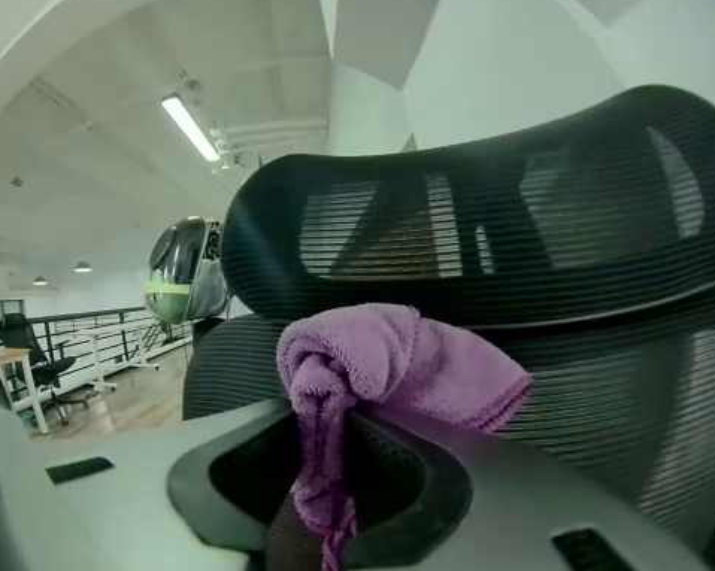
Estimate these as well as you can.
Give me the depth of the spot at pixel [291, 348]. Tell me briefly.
0.09 m or so.

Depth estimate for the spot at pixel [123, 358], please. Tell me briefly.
About 2.56 m from the camera.

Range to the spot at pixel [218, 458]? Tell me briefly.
About 0.05 m from the camera.

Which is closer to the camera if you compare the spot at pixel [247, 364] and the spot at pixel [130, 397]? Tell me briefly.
Should be the spot at pixel [247, 364].

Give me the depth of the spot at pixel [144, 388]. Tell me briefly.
The depth is 1.90 m.

